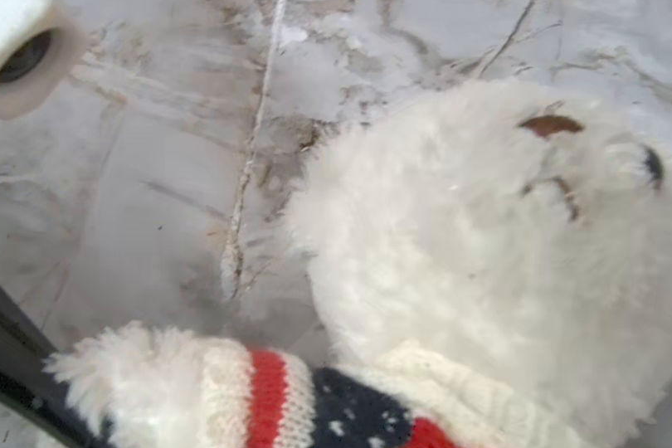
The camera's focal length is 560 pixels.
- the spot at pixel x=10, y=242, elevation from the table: 0 mm
